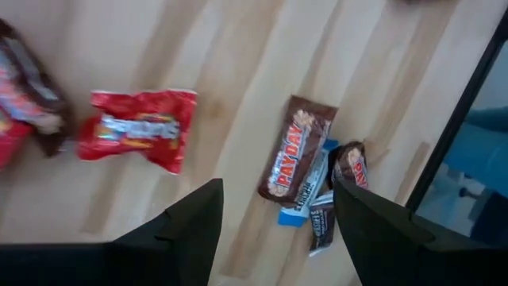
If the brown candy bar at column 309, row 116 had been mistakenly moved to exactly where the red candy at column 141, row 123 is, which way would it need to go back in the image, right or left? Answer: Right.
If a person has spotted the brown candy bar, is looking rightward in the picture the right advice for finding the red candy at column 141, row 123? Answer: No.
